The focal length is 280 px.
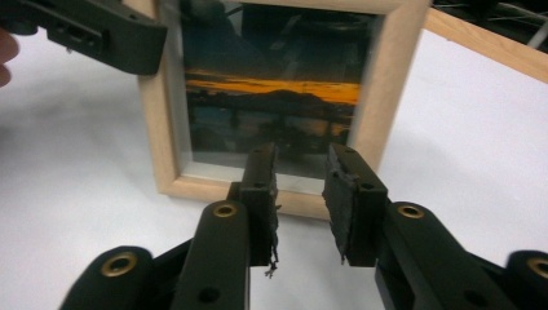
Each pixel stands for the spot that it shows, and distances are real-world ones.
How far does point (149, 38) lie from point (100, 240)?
116mm

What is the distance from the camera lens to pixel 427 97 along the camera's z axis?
23.2 centimetres

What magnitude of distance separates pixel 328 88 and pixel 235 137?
0.190 feet

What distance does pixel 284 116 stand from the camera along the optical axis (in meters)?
0.149

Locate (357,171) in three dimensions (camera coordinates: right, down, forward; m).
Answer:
(0.025, 0.005, 0.085)

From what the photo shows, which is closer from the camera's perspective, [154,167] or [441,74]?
[154,167]

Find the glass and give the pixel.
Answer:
(272, 97)

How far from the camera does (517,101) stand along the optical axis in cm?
23.1

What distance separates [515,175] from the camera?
0.187 m

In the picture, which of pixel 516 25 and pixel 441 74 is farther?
pixel 516 25

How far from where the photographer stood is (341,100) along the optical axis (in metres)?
0.138

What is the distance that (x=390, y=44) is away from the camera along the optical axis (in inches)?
4.31

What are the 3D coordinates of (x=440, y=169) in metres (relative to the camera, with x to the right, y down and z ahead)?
(0.112, 0.010, 0.189)

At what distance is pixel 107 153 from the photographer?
7.59 inches

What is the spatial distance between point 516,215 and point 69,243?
0.860 feet

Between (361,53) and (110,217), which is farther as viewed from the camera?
(110,217)

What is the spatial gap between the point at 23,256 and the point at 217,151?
11.7cm

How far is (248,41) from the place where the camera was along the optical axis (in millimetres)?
131
